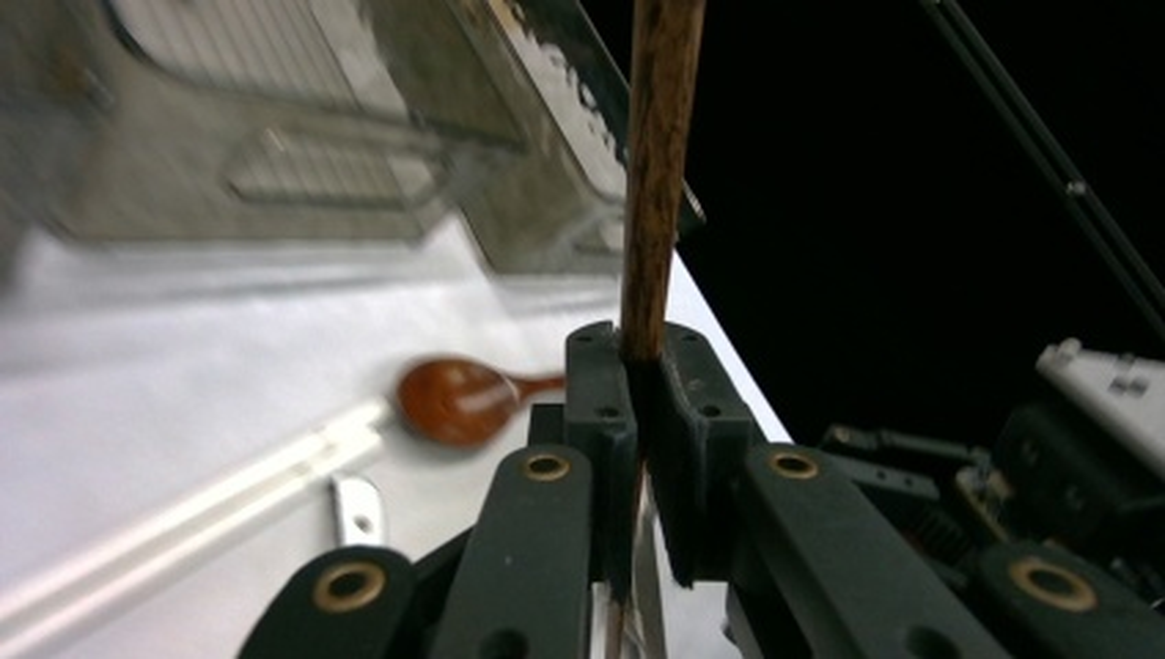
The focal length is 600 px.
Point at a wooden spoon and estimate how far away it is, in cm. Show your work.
Pixel: (460, 399)
Edges: (470, 446), (483, 367)
Apparent size = sqrt((483 - 470)^2 + (446 - 367)^2) = 80 px
True size: about 3.5 cm
Depth = focal length * true size / apparent size = 600 * 3.5 / 80 = 26.2 cm
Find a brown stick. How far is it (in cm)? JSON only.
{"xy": [652, 199], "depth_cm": 8.1}
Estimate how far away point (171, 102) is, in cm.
14.4
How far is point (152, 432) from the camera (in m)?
0.17
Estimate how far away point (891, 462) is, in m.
0.23
